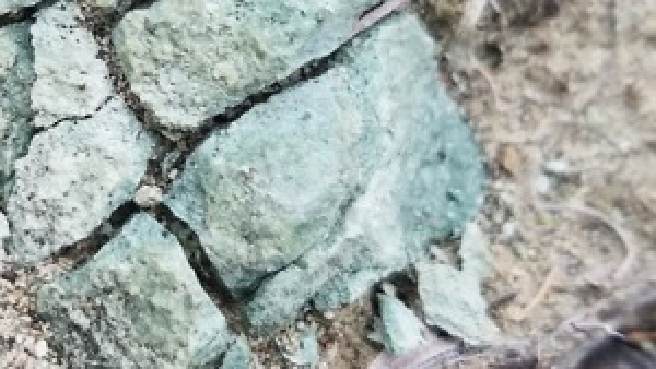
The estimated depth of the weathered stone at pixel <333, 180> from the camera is 25 centimeters.
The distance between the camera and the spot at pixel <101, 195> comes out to 25 centimeters.
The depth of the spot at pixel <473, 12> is 28 centimeters.
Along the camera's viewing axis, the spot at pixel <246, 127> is 25 centimeters out.
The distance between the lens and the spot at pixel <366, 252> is 26 centimeters.
